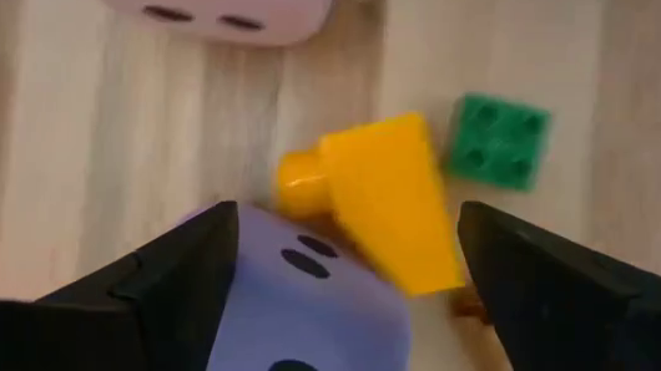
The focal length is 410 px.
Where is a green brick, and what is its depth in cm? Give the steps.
Pixel: (499, 141)
Opposite edges: (451, 131), (542, 152)
Size in pixels = sqrt((542 - 451)^2 + (152 - 131)^2) = 93 px
Real size: about 3.4 cm
Distance from the camera = focal length * real size / size in pixels = 410 * 3.4 / 93 = 15.0 cm
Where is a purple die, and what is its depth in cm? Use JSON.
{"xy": [304, 295], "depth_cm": 10.0}
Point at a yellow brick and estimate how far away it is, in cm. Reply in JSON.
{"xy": [384, 216], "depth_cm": 14.1}
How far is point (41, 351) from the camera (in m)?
0.040
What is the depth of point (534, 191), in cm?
16.6
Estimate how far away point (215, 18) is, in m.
0.138
